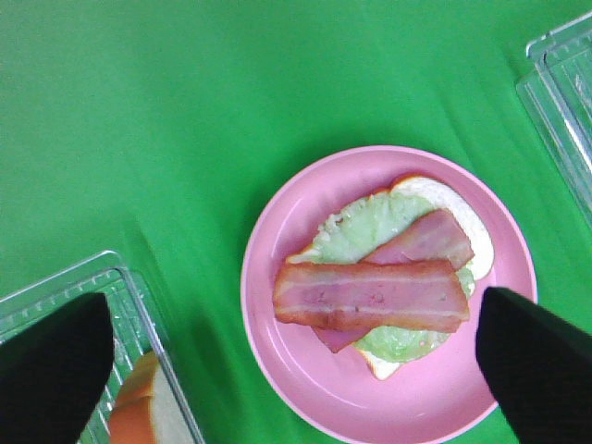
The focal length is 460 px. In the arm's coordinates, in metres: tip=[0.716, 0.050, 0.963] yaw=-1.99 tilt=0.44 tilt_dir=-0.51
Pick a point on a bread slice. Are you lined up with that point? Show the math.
Bread slice: at (146, 416)
Spot straight below the gripper: (275, 267)
Error right in the picture ≈ -0.063 m
Error up in the picture ≈ -0.064 m
Picture right, in the arm's axes = (cos(yaw), sin(yaw)) = (cos(-1.99), sin(-1.99)) = (-0.407, -0.913)
Picture up, in the arm's axes = (-sin(yaw), cos(yaw)) = (0.913, -0.407)
Move = error right × picture right + error up × picture up = -0.063 × (-0.407, -0.913) + (-0.064) × (0.913, -0.407) = (-0.033, 0.084) m
Target = tip + move = (0.716, 0.050) + (-0.033, 0.084) = (0.683, 0.134) m
Length of the move = √((-0.033)² + 0.084²) = 0.090 m
Lined up (within 0.02 m)? 0.090 ≥ 0.02, so no
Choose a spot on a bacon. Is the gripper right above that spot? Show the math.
Bacon: at (416, 295)
Spot straight below the gripper: (275, 267)
Error right in the picture ≈ 0.099 m
Error up in the picture ≈ -0.017 m
Picture right, in the arm's axes = (cos(yaw), sin(yaw)) = (cos(-1.99), sin(-1.99)) = (-0.407, -0.913)
Picture up, in the arm's axes = (-sin(yaw), cos(yaw)) = (0.913, -0.407)
Move = error right × picture right + error up × picture up = 0.099 × (-0.407, -0.913) + (-0.017) × (0.913, -0.407) = (-0.056, -0.083) m
Target = tip + move = (0.716, 0.050) + (-0.056, -0.083) = (0.660, -0.033) m
Length of the move = √((-0.056)² + (-0.083)²) = 0.100 m
Lined up (within 0.02 m)? 0.100 ≥ 0.02, so no
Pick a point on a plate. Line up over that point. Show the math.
Plate: at (437, 397)
Spot straight below the gripper: (275, 267)
Error right in the picture ≈ 0.119 m
Error up in the picture ≈ -0.092 m
Picture right, in the arm's axes = (cos(yaw), sin(yaw)) = (cos(-1.99), sin(-1.99)) = (-0.407, -0.913)
Picture up, in the arm's axes = (-sin(yaw), cos(yaw)) = (0.913, -0.407)
Move = error right × picture right + error up × picture up = 0.119 × (-0.407, -0.913) + (-0.092) × (0.913, -0.407) = (-0.132, -0.071) m
Target = tip + move = (0.716, 0.050) + (-0.132, -0.071) = (0.584, -0.021) m
Length of the move = √((-0.132)² + (-0.071)²) = 0.150 m
Lined up already (within 0.02 m)? 0.150 ≥ 0.02, so no
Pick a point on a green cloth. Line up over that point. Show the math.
Green cloth: at (157, 119)
Spot straight below the gripper: (275, 267)
Error right in the picture ≈ -0.092 m
Error up in the picture ≈ 0.111 m
Picture right, in the arm's axes = (cos(yaw), sin(yaw)) = (cos(-1.99), sin(-1.99)) = (-0.407, -0.913)
Picture up, in the arm's axes = (-sin(yaw), cos(yaw)) = (0.913, -0.407)
Move = error right × picture right + error up × picture up = -0.092 × (-0.407, -0.913) + 0.111 × (0.913, -0.407) = (0.139, 0.039) m
Target = tip + move = (0.716, 0.050) + (0.139, 0.039) = (0.855, 0.089) m
Length of the move = √(0.139² + 0.039²) = 0.144 m
Lined up already (within 0.02 m)? 0.144 ≥ 0.02, so no
